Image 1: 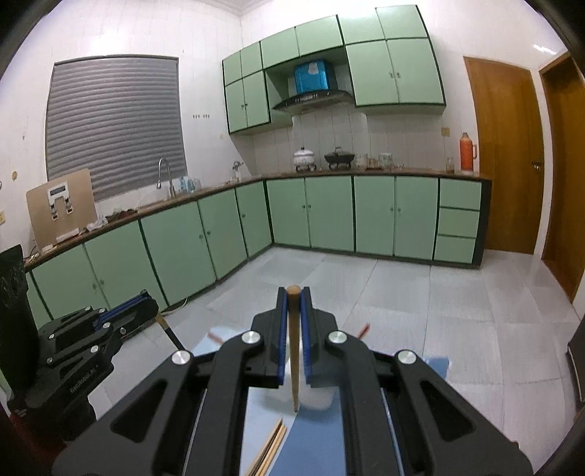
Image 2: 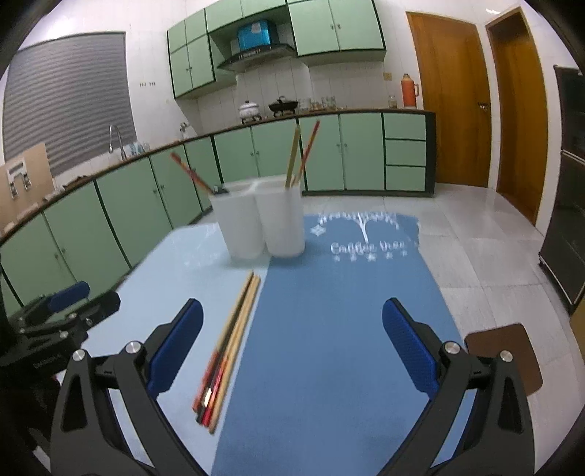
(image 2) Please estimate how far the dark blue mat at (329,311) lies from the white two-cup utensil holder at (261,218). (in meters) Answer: 0.2 m
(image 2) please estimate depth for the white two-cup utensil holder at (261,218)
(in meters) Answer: 0.4 m
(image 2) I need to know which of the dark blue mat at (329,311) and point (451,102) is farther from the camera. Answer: point (451,102)
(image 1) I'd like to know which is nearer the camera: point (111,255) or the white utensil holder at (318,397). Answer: the white utensil holder at (318,397)
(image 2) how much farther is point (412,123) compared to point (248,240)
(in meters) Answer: 1.1 m
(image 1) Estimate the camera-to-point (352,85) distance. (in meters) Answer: 1.6 m
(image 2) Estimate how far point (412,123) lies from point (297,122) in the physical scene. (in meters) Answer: 1.0 m
